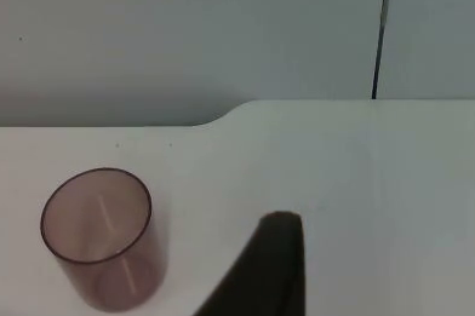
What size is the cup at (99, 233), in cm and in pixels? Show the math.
Actual size ≈ 10.5 cm
Edges: (86, 170), (116, 310)
Size in the image = √((116 − 86)² + (310 − 170)²) = 143 px
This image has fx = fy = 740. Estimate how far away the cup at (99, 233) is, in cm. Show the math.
Depth = focal length × actual size / size in the image = 740 × 10.5 / 143 = 54.3 cm
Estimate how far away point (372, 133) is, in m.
0.659
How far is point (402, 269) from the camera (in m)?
0.571
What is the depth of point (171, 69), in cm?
64.0
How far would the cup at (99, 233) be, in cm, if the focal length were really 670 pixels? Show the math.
Depth = focal length × actual size / size in the image = 670 × 10.5 / 143 = 49.2 cm
